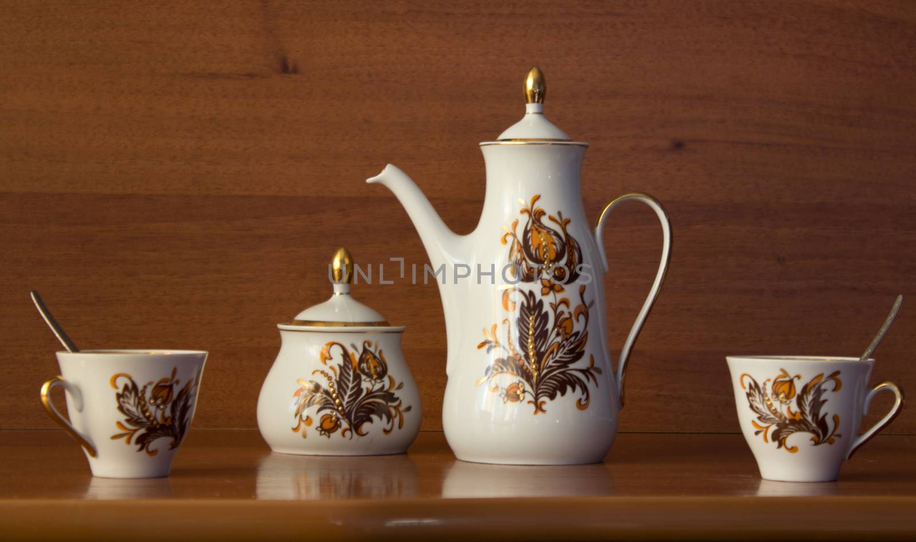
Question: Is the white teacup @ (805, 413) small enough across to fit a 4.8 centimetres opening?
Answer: No.

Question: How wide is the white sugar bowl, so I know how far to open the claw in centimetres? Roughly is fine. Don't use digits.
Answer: Ten centimetres.

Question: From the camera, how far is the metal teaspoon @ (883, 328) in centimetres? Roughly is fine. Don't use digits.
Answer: Ninety-six centimetres.

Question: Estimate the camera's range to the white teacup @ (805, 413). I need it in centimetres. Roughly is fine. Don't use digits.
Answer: Eighty-eight centimetres.

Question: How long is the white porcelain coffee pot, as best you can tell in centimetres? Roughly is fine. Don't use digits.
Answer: Twenty-four centimetres.

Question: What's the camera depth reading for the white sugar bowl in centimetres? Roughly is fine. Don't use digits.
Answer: Ninety-nine centimetres.

